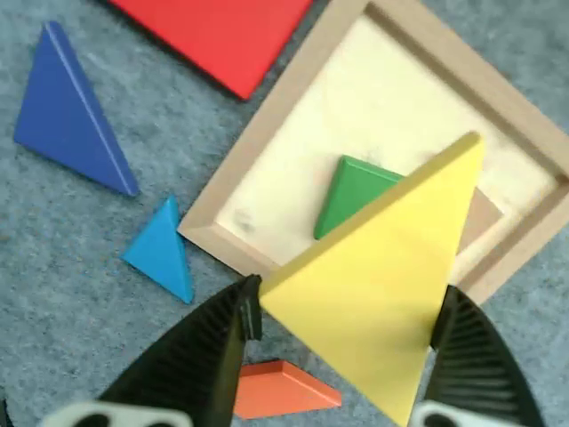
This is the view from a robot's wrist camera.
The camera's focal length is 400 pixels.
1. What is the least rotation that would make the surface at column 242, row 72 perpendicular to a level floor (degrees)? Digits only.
88
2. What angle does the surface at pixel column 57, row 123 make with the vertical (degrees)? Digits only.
89
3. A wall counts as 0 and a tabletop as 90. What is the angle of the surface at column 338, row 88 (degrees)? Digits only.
86
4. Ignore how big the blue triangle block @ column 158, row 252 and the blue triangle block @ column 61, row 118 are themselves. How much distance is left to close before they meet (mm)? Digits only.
11
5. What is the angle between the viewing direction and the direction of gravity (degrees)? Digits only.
21
